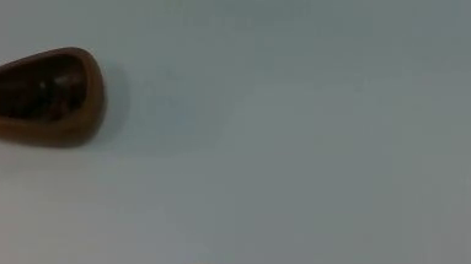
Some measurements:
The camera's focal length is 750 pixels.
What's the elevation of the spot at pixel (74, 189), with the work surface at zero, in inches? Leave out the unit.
0.0
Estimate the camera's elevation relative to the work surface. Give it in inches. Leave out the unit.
15.2
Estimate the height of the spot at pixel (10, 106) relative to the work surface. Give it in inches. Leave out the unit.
0.6
